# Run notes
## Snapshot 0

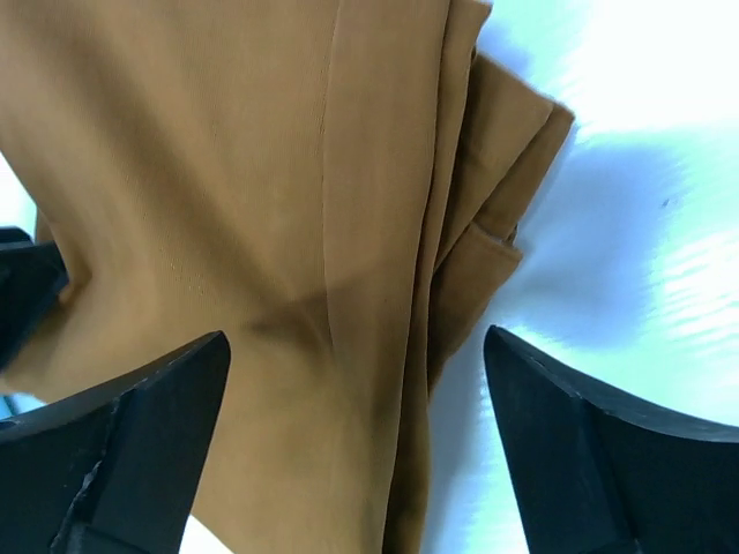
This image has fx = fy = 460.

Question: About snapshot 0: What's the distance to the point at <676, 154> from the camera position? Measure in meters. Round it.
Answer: 0.14 metres

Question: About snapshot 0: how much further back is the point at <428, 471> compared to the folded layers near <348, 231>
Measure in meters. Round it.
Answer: 0.03 metres

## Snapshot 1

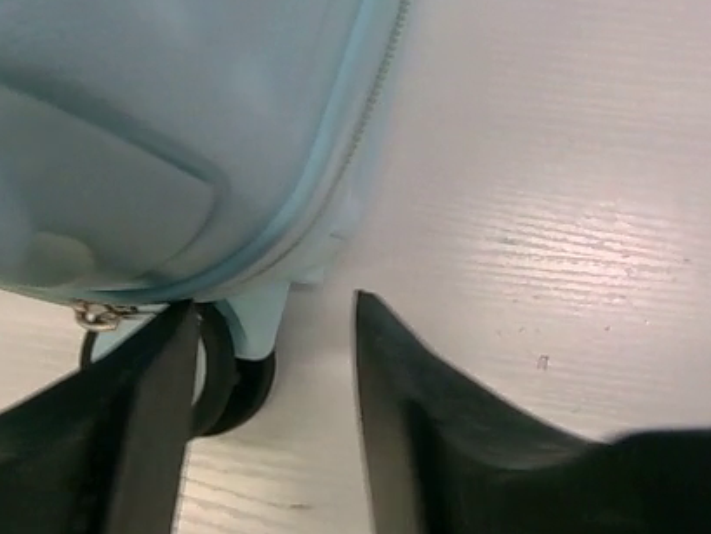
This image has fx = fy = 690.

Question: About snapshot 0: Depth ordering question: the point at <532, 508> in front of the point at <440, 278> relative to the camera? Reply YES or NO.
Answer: YES

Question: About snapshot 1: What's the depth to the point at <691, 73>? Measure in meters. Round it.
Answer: 0.25 metres

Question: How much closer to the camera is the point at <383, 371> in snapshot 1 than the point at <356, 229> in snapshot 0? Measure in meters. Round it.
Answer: 0.04 metres

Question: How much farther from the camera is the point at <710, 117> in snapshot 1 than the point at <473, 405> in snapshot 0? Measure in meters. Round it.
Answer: 0.06 metres

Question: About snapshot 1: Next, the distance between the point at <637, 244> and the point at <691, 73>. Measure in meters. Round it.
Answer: 0.07 metres

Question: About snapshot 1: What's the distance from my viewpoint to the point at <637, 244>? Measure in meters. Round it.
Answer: 0.25 metres

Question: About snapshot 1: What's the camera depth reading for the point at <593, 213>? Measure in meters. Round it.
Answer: 0.26 metres

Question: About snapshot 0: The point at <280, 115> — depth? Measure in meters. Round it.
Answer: 0.15 metres

